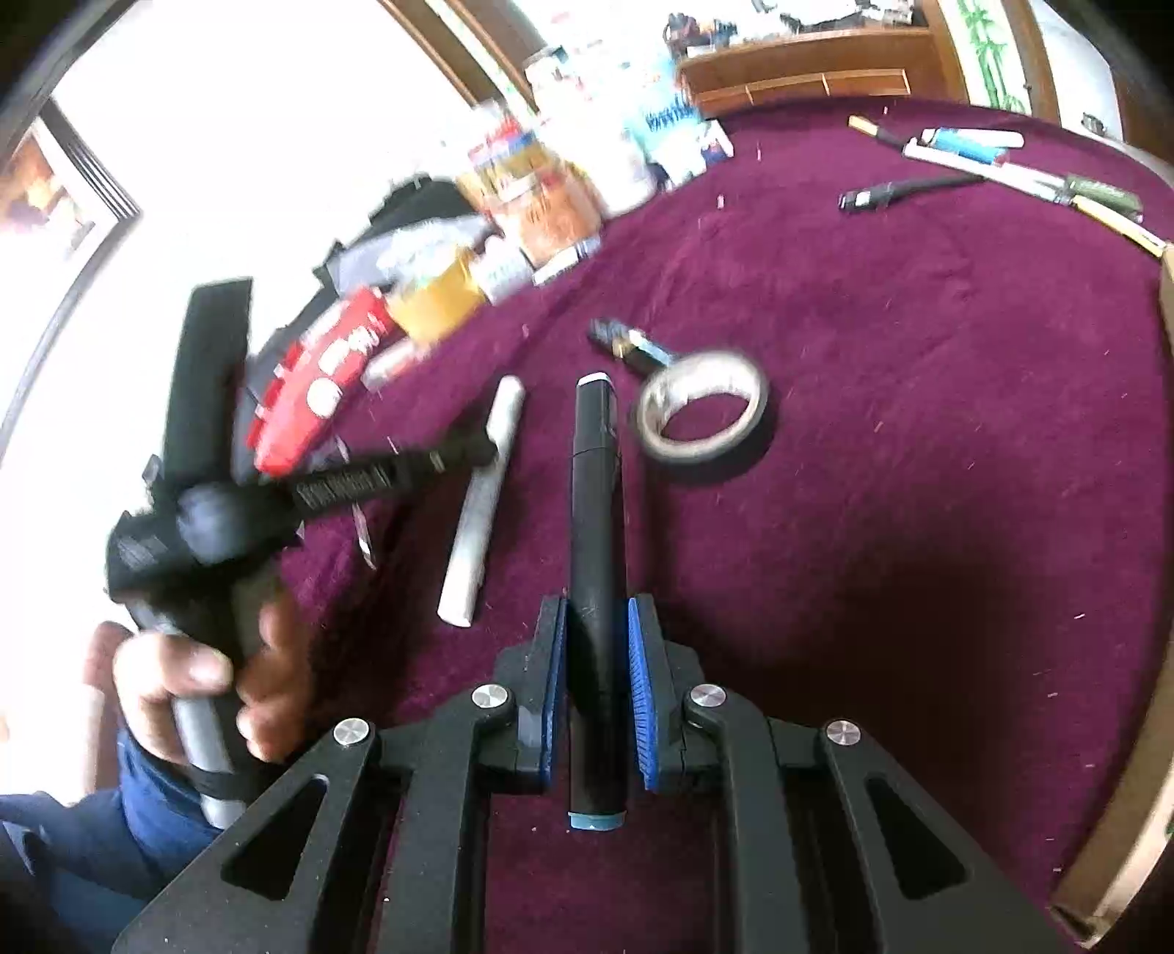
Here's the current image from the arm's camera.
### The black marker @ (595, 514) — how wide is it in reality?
My estimate is 1.6 centimetres.

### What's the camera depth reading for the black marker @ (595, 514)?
The black marker @ (595, 514) sits about 13.0 centimetres away.

